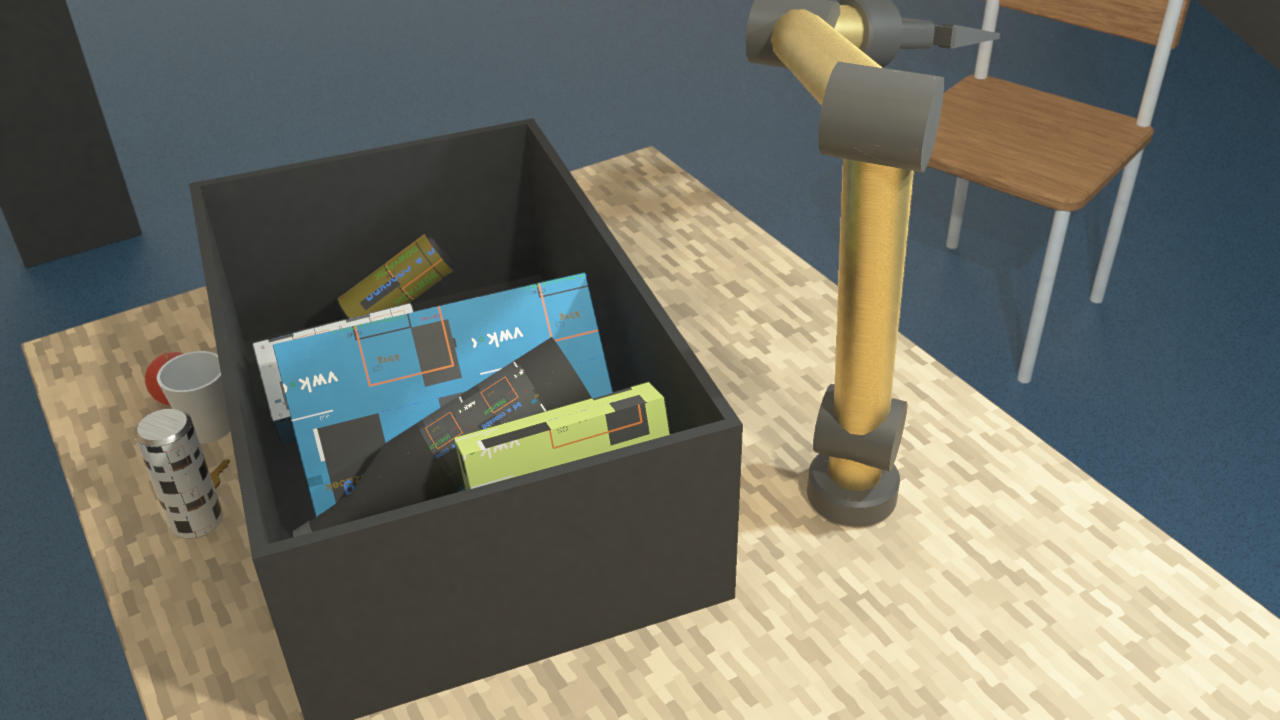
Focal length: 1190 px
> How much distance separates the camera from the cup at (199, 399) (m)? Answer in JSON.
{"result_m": 1.27}
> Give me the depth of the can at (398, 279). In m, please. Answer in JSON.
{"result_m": 1.35}
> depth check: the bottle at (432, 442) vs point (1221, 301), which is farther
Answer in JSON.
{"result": "point (1221, 301)"}
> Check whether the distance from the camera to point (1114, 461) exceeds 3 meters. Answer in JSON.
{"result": false}
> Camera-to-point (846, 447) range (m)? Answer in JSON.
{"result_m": 1.15}
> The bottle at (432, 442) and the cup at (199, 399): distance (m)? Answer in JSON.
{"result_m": 0.33}
